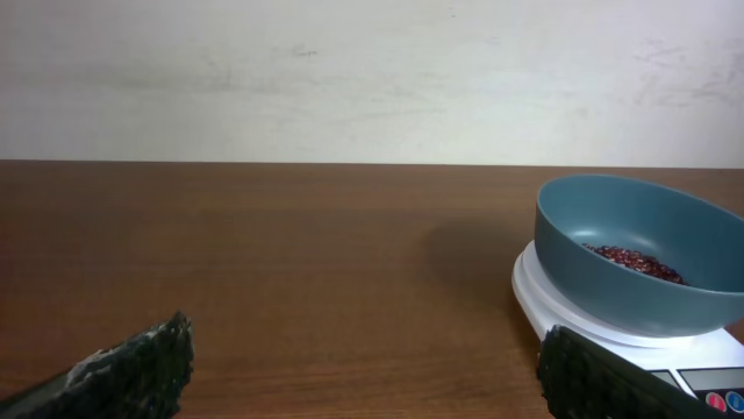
- What's the fingertip-to-target distance if the target is the bowl at (x=600, y=210)? Roughly is fine.
- Estimated at 36 cm.
- Is the scale at (x=695, y=362) left or right of the gripper, and by how much? Roughly is fine.
- Estimate: 24 cm right.
- Give the vertical distance between the gripper's pointing direction and the scale at (x=695, y=362) in the hand-mounted camera view. Roughly is fine.
- 15 cm down.
